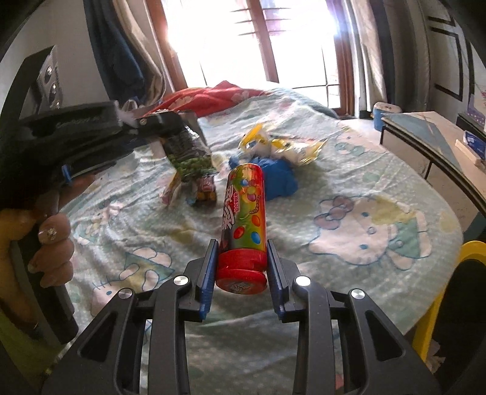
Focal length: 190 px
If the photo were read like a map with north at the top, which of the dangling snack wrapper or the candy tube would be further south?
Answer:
The candy tube.
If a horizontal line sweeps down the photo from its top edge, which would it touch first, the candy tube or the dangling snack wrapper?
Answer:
The dangling snack wrapper.
